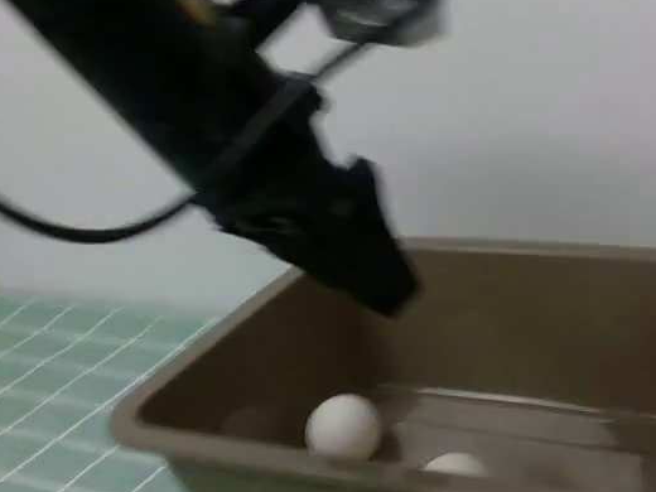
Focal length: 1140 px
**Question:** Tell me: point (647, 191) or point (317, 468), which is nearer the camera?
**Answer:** point (317, 468)

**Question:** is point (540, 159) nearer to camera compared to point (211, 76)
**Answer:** no

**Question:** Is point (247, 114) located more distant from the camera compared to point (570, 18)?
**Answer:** no

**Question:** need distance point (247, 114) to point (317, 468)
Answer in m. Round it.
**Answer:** 0.14

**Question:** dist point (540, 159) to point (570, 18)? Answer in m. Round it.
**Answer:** 0.08

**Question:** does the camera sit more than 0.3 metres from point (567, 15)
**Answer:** yes

